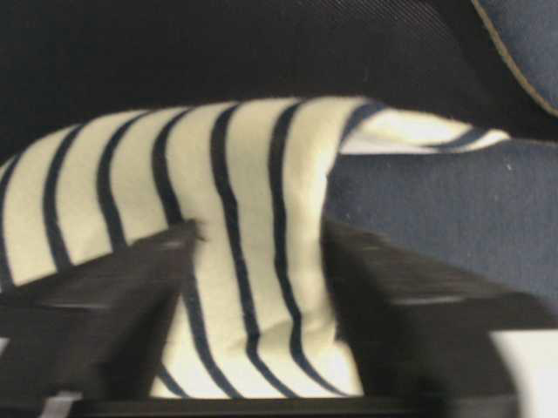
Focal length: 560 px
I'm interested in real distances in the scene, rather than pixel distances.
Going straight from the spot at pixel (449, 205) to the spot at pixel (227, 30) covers 10 cm.
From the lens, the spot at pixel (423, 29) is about 20 cm away.
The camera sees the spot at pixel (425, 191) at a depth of 20 cm.
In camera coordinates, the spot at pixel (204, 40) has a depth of 20 cm.
